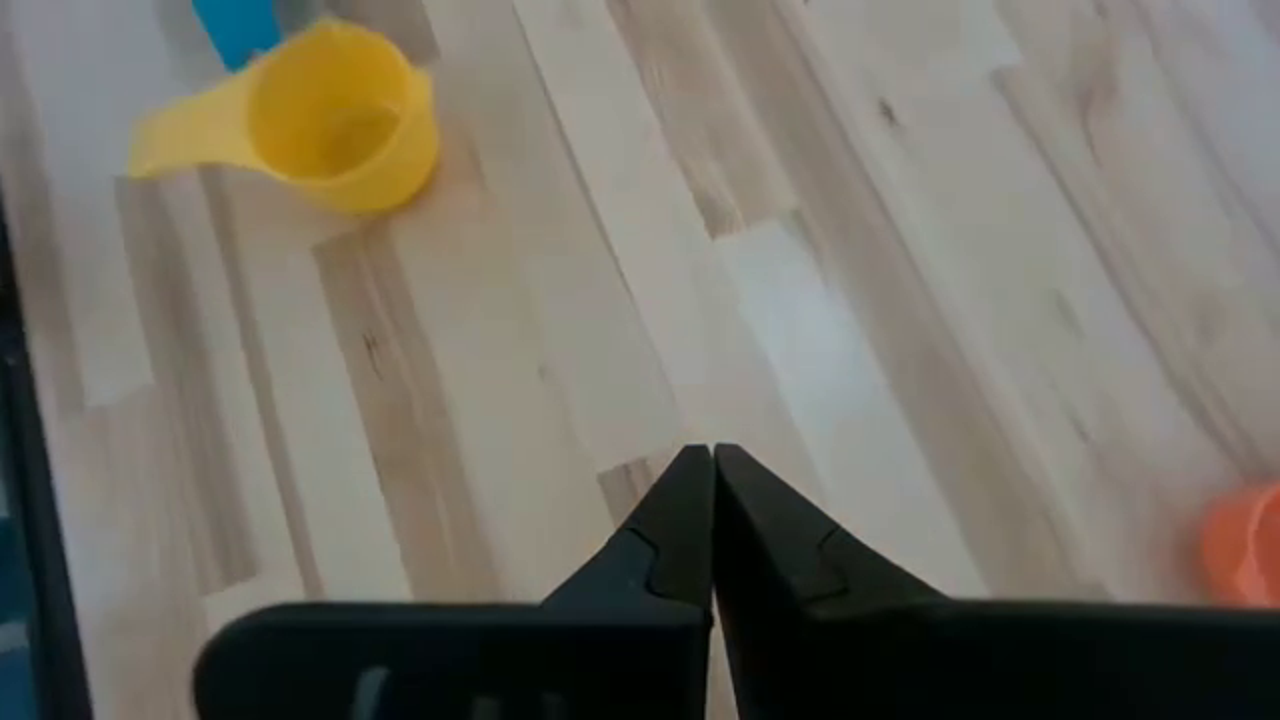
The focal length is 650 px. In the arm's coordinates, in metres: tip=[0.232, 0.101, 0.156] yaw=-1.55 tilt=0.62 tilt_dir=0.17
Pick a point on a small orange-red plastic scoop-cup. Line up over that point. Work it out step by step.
Small orange-red plastic scoop-cup: at (1243, 521)
Spot straight below the gripper: (717, 507)
Offset right in the picture ≈ 0.203 m
Offset up in the picture ≈ -0.006 m
Picture right, in the arm's axes = (cos(yaw), sin(yaw)) = (cos(-1.55), sin(-1.55)) = (0.021, -1.000)
Picture up, in the arm's axes = (-sin(yaw), cos(yaw)) = (1.000, 0.021)
Move = offset right × picture right + offset up × picture up = 0.203 × (0.021, -1.000) + (-0.006) × (1.000, 0.021) = (-0.002, -0.203) m
New position = tip + move = (0.232, 0.101) + (-0.002, -0.203) = (0.230, -0.102) m
Distance to move = √((-0.002)² + (-0.203)²) = 0.203 m
Lined up already (within 0.02 m)? 0.203 ≥ 0.02, so no
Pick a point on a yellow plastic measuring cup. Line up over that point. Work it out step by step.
Yellow plastic measuring cup: at (317, 119)
Spot straight below the gripper: (717, 507)
Offset right in the picture ≈ -0.186 m
Offset up in the picture ≈ 0.179 m
Picture right, in the arm's axes = (cos(yaw), sin(yaw)) = (cos(-1.55), sin(-1.55)) = (0.021, -1.000)
Picture up, in the arm's axes = (-sin(yaw), cos(yaw)) = (1.000, 0.021)
Move = offset right × picture right + offset up × picture up = -0.186 × (0.021, -1.000) + 0.179 × (1.000, 0.021) = (0.175, 0.190) m
New position = tip + move = (0.232, 0.101) + (0.175, 0.190) = (0.407, 0.291) m
Distance to move = √(0.175² + 0.190²) = 0.258 m
Lined up already (within 0.02 m)? 0.258 ≥ 0.02, so no
